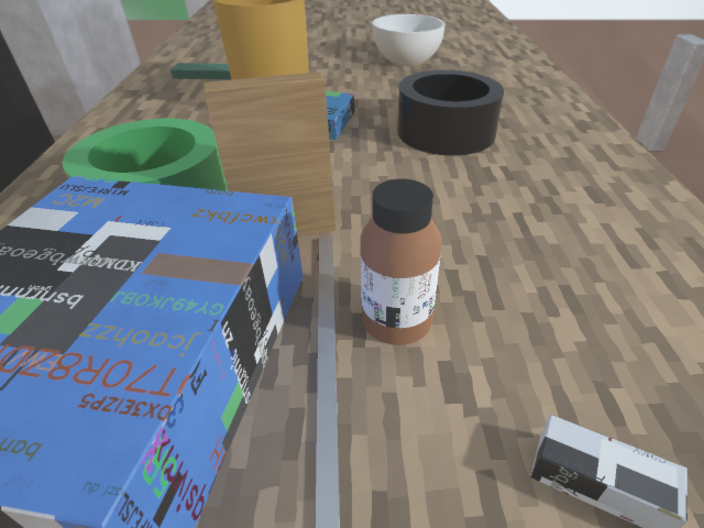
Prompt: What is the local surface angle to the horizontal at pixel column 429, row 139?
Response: approx. 90 degrees

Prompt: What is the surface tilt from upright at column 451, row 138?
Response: approx. 0 degrees

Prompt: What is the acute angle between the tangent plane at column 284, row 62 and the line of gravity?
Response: approx. 3 degrees

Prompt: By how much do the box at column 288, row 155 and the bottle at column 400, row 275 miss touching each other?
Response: approx. 3.1 inches

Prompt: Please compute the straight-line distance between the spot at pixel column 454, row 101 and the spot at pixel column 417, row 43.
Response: approx. 9.1 inches

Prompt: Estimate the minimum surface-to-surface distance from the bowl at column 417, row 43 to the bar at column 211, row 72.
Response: approx. 7.3 inches

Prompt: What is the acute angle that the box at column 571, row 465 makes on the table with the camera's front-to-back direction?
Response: approx. 59 degrees

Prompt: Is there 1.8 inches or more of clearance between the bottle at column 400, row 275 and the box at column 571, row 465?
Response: yes

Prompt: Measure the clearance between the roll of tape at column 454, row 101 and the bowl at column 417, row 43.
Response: approx. 5.6 inches

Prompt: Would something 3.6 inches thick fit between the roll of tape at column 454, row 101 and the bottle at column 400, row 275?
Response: yes

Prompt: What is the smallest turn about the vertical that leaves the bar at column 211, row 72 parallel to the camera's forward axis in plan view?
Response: approx. 84 degrees

